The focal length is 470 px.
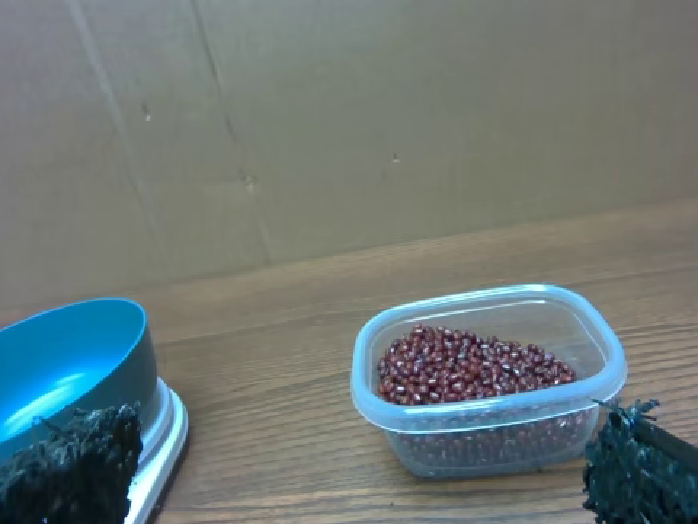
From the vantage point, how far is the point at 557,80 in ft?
1.774

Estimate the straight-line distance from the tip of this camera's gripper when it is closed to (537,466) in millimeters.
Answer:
233

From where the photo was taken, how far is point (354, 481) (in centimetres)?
30.9

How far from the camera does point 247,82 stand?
566 millimetres

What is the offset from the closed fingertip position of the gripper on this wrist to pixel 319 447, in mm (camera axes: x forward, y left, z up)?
(247, 26, -99)

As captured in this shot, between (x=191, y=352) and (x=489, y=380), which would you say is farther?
(x=191, y=352)

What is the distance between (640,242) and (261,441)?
1.453 feet

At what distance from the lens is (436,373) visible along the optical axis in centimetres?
29.4

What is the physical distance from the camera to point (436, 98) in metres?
0.558

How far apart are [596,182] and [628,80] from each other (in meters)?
0.124

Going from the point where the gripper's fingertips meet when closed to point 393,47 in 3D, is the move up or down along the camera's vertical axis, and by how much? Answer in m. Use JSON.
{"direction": "up", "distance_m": 0.281}

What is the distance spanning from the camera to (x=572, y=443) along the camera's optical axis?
0.872 feet

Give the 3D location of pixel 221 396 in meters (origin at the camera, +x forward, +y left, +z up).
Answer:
(0.422, 0.112, -0.119)

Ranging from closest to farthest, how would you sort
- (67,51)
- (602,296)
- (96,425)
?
(96,425)
(602,296)
(67,51)

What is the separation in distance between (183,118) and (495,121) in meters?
0.382

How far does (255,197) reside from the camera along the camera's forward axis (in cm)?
62.5

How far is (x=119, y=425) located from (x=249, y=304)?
1.593 feet

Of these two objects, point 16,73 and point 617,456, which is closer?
point 617,456

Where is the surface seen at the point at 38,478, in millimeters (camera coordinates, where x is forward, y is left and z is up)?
(69, 44, -31)

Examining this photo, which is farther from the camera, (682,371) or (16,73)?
(16,73)

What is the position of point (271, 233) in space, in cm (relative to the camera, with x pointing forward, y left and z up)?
(64.5, 10.4, 3.9)

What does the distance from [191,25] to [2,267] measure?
0.444m

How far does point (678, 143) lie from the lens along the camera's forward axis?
561 millimetres

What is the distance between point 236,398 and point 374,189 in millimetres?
316

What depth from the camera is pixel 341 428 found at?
1.164ft

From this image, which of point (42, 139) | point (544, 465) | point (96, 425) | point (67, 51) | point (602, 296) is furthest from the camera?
point (42, 139)

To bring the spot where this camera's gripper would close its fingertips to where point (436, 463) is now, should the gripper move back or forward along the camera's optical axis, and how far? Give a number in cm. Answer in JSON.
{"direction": "forward", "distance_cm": 18.5}
